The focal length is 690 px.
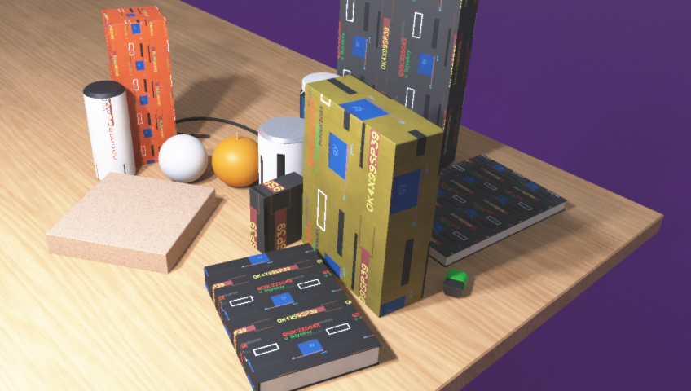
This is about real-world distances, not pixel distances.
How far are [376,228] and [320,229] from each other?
121mm

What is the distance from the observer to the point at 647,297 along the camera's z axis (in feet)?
6.04

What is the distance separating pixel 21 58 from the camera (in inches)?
52.24

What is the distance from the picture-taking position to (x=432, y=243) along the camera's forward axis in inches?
33.13

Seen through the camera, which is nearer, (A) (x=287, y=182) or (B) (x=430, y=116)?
(A) (x=287, y=182)

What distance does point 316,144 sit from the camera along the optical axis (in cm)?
76.0

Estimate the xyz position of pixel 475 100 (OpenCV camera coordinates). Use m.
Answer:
(0.547, -0.400, 2.906)

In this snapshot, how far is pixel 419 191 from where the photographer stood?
683 millimetres

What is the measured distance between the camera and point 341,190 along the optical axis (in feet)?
2.43

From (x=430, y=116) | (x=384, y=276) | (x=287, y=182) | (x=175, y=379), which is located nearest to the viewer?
(x=175, y=379)

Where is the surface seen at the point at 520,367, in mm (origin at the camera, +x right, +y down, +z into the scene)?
(405, 399, 1597)

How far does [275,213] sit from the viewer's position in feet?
2.65

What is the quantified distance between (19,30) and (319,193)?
39.58 inches

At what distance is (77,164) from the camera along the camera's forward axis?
994 mm

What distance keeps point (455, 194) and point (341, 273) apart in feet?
0.77

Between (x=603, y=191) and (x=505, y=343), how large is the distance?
14.60 inches

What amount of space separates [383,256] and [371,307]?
0.08m

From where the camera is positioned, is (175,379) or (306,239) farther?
(306,239)

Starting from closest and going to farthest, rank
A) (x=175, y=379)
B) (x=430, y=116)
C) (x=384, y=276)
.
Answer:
(x=175, y=379) → (x=384, y=276) → (x=430, y=116)

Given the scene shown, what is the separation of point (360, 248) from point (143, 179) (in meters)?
0.34

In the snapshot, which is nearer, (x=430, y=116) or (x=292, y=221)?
(x=292, y=221)

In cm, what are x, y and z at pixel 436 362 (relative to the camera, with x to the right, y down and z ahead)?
(9.1, 16.8, 69.2)

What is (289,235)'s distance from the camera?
33.20 inches
